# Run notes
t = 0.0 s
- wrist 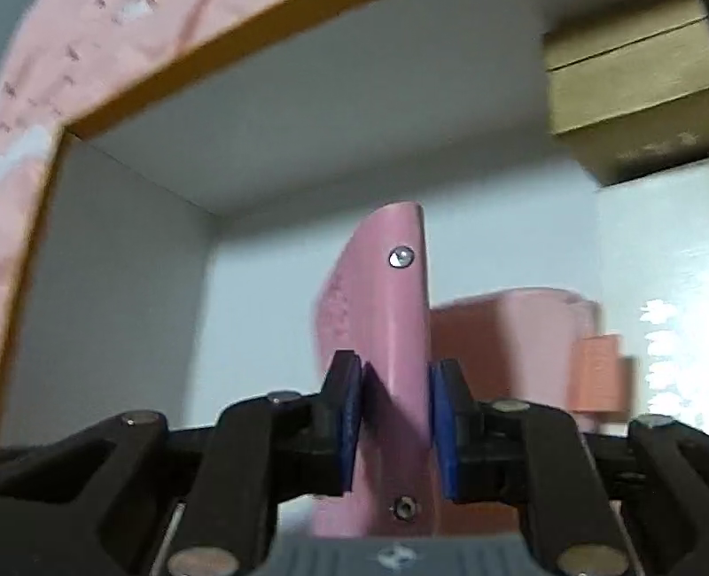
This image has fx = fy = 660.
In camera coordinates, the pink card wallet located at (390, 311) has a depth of 145 mm.
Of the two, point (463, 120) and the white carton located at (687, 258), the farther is point (463, 120).
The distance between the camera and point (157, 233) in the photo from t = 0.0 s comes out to 353 mm.
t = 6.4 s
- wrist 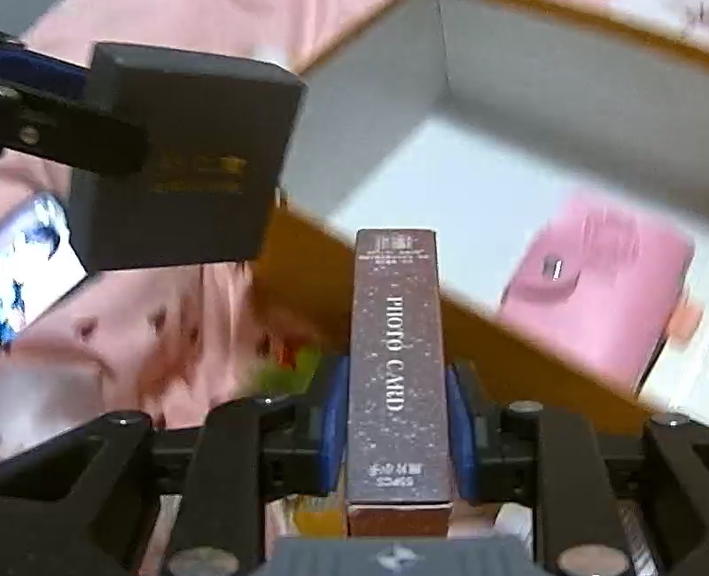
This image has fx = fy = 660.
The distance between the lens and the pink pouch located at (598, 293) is 312 mm.
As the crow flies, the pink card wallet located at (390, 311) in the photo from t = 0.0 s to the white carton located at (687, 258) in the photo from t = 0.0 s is 106 mm.
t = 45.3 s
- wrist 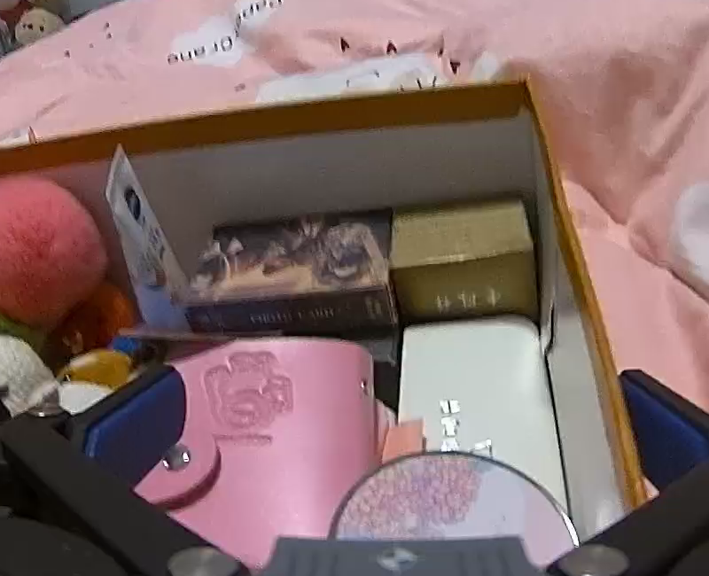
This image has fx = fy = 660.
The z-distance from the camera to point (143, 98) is 637 mm.
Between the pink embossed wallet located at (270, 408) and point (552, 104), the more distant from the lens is point (552, 104).
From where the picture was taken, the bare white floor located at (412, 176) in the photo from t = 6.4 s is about 456 mm away.
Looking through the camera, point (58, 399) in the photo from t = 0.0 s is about 291 mm away.
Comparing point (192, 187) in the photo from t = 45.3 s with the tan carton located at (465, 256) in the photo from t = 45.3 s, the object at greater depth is point (192, 187) in the photo from t = 45.3 s.
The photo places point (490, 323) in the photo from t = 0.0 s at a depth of 197 mm.
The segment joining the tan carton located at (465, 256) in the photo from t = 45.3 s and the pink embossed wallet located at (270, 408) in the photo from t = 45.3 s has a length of 101 mm.
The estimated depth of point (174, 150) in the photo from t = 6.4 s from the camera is 196 mm.
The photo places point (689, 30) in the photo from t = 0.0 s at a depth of 172 mm.
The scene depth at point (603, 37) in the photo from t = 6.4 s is 358 mm.
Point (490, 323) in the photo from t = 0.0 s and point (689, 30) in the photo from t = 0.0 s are 110 mm apart.
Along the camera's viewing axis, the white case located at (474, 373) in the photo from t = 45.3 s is 254 mm out.
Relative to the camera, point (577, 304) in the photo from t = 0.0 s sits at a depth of 198 mm.
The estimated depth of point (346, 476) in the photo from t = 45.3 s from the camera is 202 mm.
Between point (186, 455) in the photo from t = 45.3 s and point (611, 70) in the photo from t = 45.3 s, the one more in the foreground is point (186, 455) in the photo from t = 45.3 s.
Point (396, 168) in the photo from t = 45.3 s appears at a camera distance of 292 mm.
